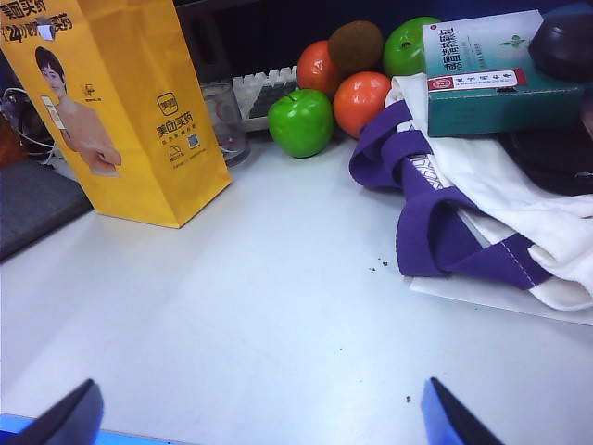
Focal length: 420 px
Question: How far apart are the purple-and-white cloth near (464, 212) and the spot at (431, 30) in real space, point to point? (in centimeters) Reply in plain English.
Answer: Straight-line distance, the purple-and-white cloth near (464, 212) to the spot at (431, 30): 22.5 centimeters.

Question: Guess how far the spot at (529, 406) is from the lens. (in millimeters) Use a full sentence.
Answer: Relative to the camera, the spot at (529, 406) sits at a depth of 215 millimeters.

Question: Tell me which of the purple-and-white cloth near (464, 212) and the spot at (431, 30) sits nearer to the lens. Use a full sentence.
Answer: Comparing the purple-and-white cloth near (464, 212) with the spot at (431, 30), the nearer to the camera is the purple-and-white cloth near (464, 212).

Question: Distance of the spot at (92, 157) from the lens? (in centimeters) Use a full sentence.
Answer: From where the picture was taken, the spot at (92, 157) is about 44.4 centimeters away.

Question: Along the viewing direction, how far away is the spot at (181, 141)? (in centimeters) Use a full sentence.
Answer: Seen from the camera, the spot at (181, 141) lies at a depth of 43.1 centimeters.

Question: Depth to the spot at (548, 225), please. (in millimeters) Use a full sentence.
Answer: The camera sees the spot at (548, 225) at a depth of 248 millimeters.

